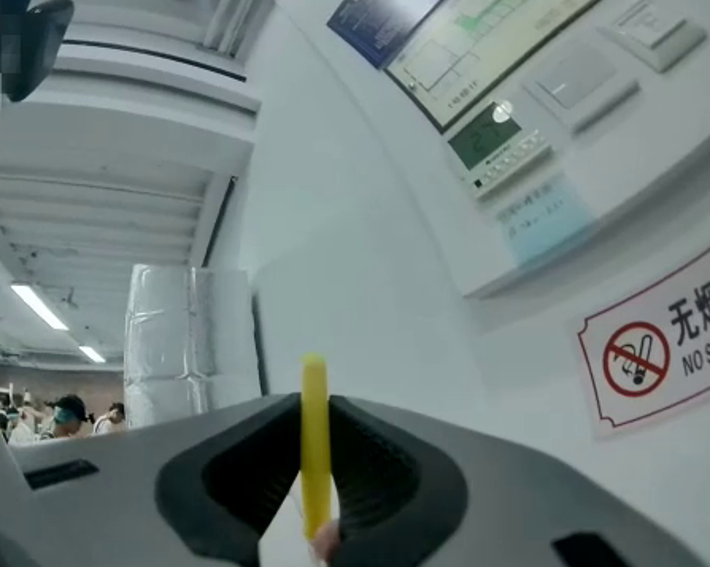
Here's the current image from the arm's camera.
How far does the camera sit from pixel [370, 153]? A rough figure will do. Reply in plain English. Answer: The distance from the camera to pixel [370, 153] is 42 centimeters.
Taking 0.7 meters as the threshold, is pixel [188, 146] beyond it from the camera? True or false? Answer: true
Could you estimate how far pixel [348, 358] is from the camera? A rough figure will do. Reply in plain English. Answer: From where the picture was taken, pixel [348, 358] is about 42 centimeters away.
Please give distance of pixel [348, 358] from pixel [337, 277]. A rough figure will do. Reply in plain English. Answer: The segment joining pixel [348, 358] and pixel [337, 277] has a length of 15 centimeters.
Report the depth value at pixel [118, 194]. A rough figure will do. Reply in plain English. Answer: Measured from the camera, pixel [118, 194] is 116 centimeters away.
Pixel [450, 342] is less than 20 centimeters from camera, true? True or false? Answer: false
